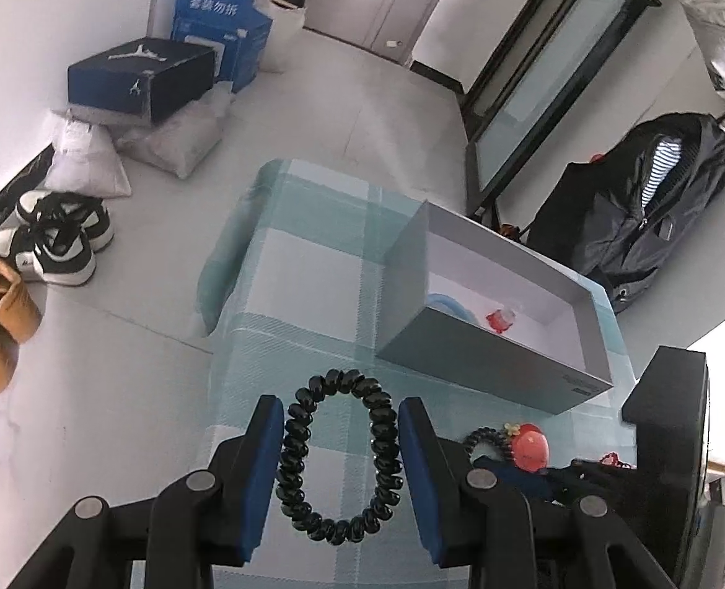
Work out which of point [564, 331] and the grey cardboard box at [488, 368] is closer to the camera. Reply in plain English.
The grey cardboard box at [488, 368] is closer to the camera.
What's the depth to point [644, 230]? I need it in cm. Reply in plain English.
Its depth is about 47.4 centimeters.
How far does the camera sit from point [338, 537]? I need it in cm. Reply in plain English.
10.6 centimeters or so.
